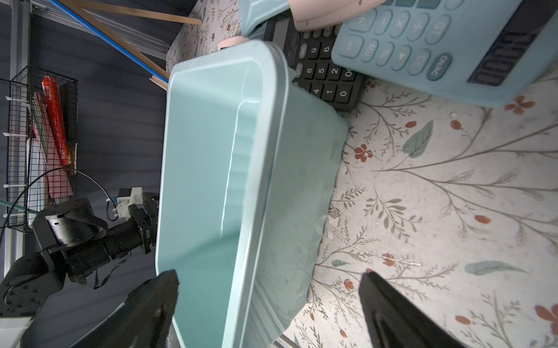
point column 153, row 285 z distance from camera ... 7.9 centimetres
distance camera to point column 484, row 320 ... 15.0 centimetres
Euclidean point column 153, row 285–point column 447, row 56 ... 22.6 centimetres
sensor-to-point column 373, row 335 distance ... 8.3 centimetres
point column 88, row 208/point column 447, row 56 closer to camera ... Point column 447, row 56
camera depth of point column 182, row 113 ... 27.0 centimetres
true distance point column 182, row 113 to point column 373, row 335 ... 28.5 centimetres
point column 448, row 174 camera depth ... 16.5 centimetres
